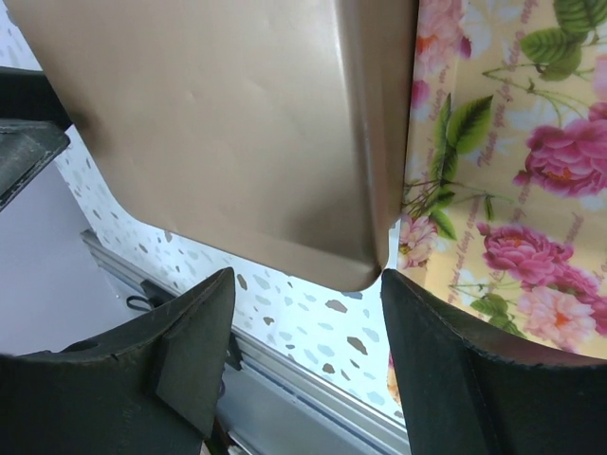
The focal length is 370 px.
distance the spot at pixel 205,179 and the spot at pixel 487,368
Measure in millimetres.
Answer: 134mm
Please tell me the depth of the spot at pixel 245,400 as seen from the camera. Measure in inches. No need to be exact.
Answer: 22in
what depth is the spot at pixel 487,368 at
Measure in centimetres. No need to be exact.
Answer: 6cm
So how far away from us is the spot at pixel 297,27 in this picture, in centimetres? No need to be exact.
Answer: 10cm
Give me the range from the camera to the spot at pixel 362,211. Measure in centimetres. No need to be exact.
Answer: 12cm
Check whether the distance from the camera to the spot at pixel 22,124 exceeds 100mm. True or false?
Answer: True
